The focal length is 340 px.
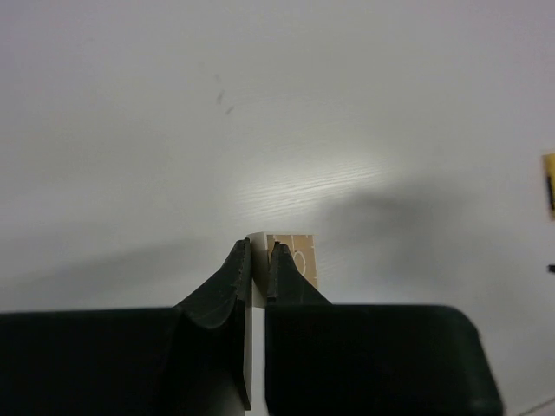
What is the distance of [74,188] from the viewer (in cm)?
33.1

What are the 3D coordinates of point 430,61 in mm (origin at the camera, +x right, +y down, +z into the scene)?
(195, -192, 439)

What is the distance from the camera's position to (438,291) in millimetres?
427

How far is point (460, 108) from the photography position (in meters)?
0.45

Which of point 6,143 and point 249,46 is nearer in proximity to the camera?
point 6,143

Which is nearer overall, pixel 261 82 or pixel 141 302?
pixel 141 302

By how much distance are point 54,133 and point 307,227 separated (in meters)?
0.28

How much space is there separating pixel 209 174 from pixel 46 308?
202 mm

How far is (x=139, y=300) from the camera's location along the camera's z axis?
34.2 cm

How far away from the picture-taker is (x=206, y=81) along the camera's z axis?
14.45 inches

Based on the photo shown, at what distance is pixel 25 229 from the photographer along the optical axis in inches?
12.57

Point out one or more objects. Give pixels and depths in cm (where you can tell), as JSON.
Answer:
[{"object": "pale brick", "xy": [296, 257]}, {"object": "soft glare", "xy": [303, 178], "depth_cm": 38.9}]

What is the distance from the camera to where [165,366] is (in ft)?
0.13

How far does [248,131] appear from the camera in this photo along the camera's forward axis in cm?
37.6

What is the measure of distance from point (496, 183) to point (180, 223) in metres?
0.41

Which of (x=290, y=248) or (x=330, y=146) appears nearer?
(x=290, y=248)

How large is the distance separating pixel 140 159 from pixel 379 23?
0.33 m

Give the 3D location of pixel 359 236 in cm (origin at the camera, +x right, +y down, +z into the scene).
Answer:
(9.3, 3.3, 40.4)
